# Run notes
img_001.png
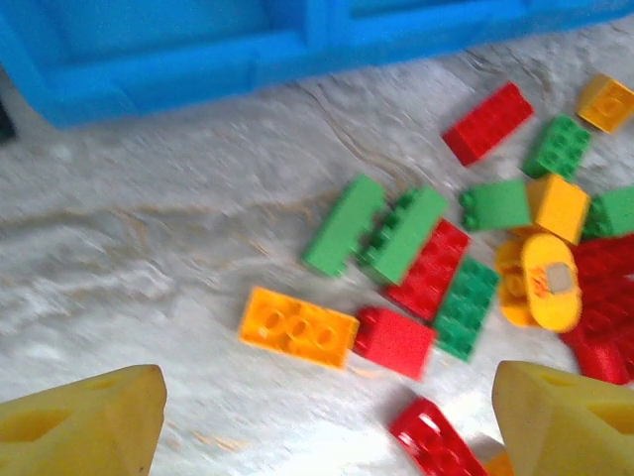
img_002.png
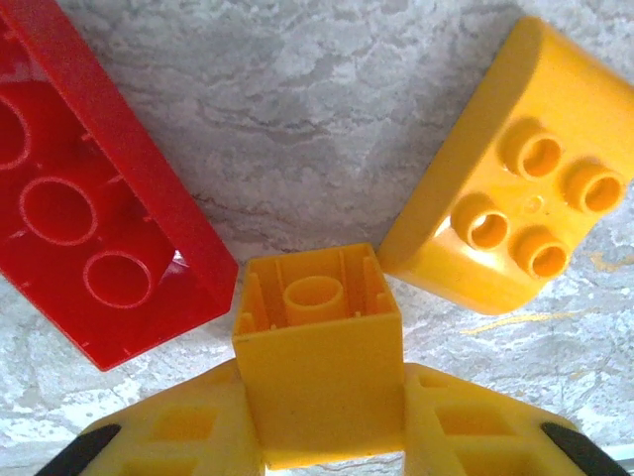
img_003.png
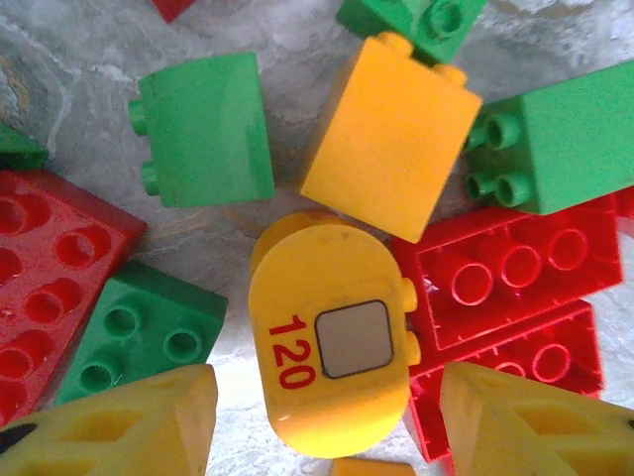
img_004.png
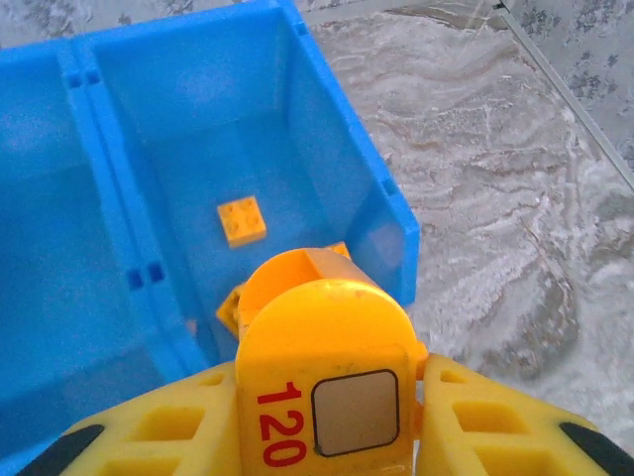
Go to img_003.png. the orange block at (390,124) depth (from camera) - 0.09m
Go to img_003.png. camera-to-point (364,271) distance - 0.09m
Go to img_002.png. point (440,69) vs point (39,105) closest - Point (39,105)
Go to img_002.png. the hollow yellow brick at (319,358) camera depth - 0.08m
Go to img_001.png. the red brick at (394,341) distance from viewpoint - 0.23m
